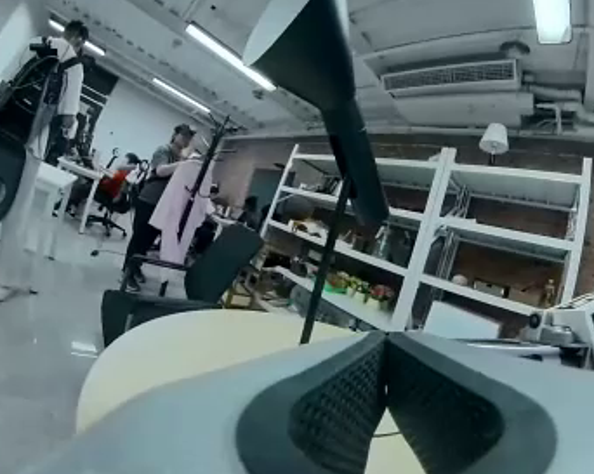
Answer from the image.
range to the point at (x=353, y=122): 0.262 meters
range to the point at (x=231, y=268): 1.241 meters
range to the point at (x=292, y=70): 0.218 meters
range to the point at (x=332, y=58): 0.209 meters
